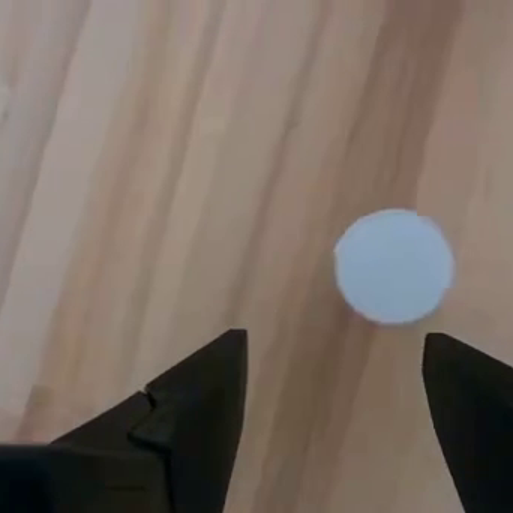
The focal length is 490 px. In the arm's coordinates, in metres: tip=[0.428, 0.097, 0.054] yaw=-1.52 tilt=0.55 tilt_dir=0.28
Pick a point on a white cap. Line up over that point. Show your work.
White cap: pixel (392, 252)
Where the gripper would land: (355, 361)
Error right in the picture ≈ 0.010 m
Error up in the picture ≈ 0.024 m
Picture right, in the arm's axes = (cos(yaw), sin(yaw)) = (cos(-1.52), sin(-1.52)) = (0.051, -0.999)
Picture up, in the arm's axes = (-sin(yaw), cos(yaw)) = (0.999, 0.051)
Move = error right × picture right + error up × picture up = 0.010 × (0.051, -0.999) + 0.024 × (0.999, 0.051) = (0.024, -0.009) m
New position = tip + move = (0.428, 0.097) + (0.024, -0.009) = (0.452, 0.088) m
Length of the move = √(0.024² + (-0.009)²) = 0.026 m
Lined up to begin with (within 0.02 m)? 0.026 ≥ 0.02, so no
